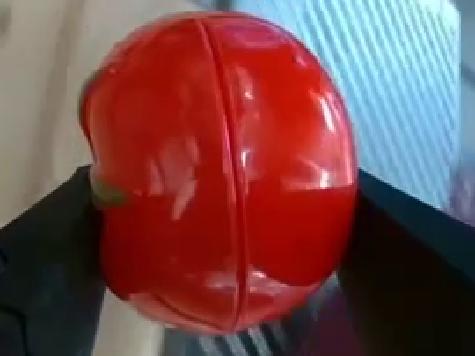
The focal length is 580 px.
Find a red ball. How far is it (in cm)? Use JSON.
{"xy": [217, 126], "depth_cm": 8.1}
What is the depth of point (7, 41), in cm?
32.5
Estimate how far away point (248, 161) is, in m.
0.081
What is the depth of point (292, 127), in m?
0.084
